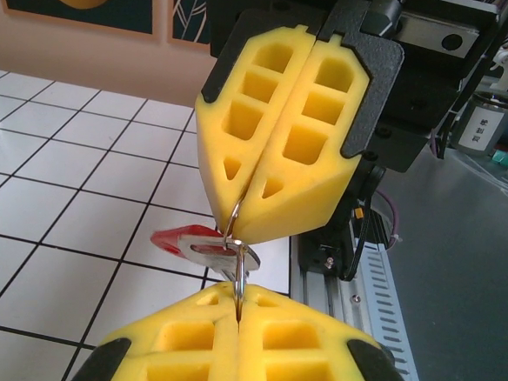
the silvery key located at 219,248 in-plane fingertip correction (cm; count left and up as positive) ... [+0.5, +0.8]
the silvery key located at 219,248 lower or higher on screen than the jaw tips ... higher
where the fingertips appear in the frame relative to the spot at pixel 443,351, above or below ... above
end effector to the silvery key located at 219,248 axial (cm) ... 1.2
